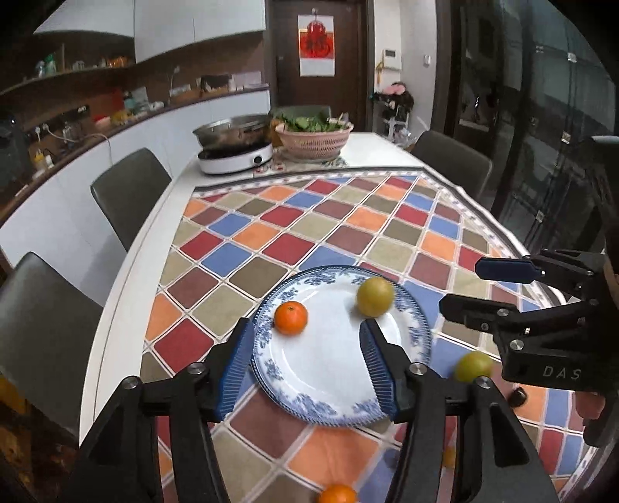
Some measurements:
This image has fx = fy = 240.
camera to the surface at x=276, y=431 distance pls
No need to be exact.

It's about 20 centimetres away.

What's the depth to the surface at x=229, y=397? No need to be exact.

It's 8 centimetres away.

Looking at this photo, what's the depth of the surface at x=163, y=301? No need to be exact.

Approximately 32 centimetres.

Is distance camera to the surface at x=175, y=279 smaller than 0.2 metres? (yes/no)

no

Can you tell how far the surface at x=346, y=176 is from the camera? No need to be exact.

Roughly 61 centimetres.

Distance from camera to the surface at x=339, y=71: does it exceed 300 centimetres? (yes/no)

no

